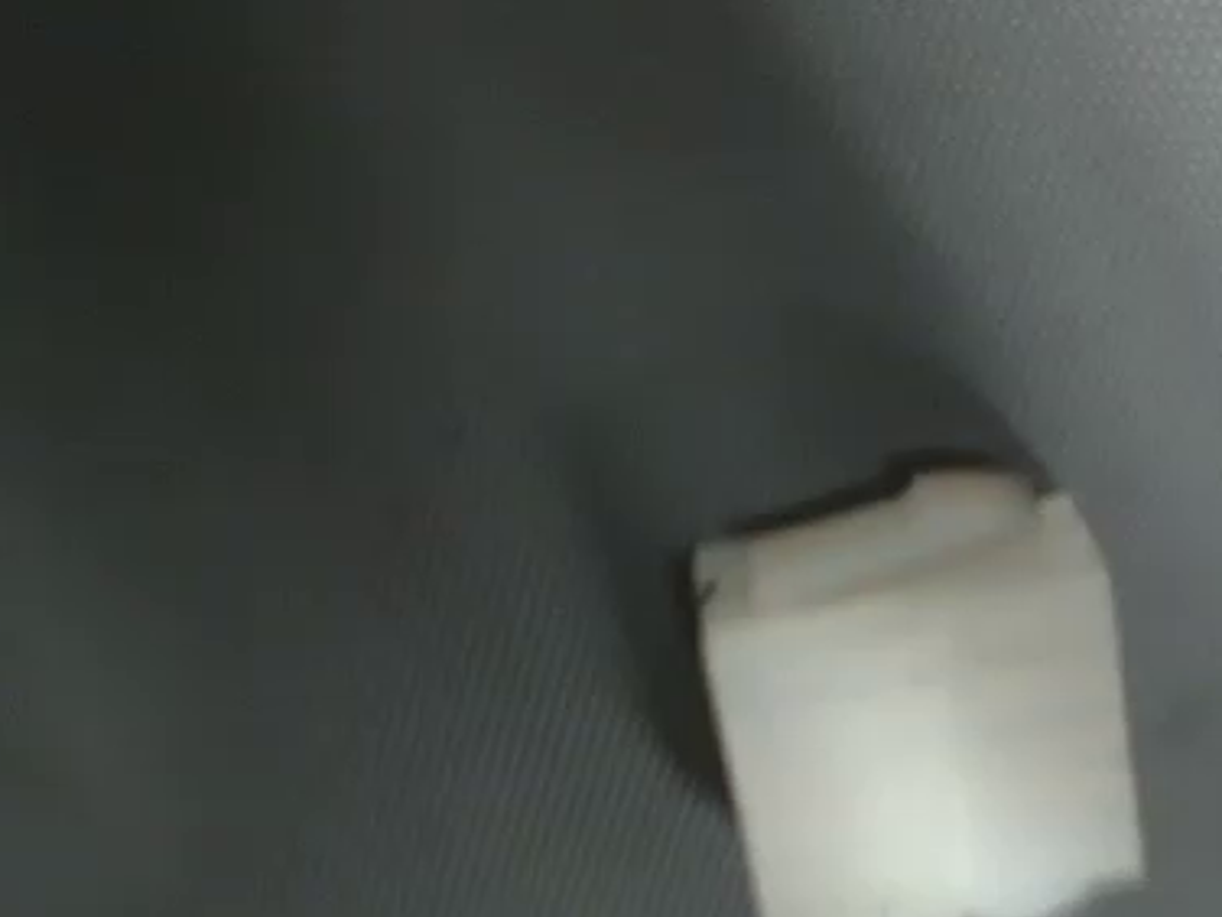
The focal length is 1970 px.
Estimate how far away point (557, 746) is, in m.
0.153
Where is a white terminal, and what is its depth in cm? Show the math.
Position in the image: (911, 651)
Edges: (726, 750), (1120, 679)
Span in the image = sqrt((1120 - 726)^2 + (750 - 679)^2) = 400 px
Physical span: about 2.8 cm
Depth = focal length * physical span / span in the image = 1970 * 2.8 / 400 = 13.8 cm
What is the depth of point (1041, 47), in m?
0.135
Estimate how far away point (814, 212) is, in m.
0.138
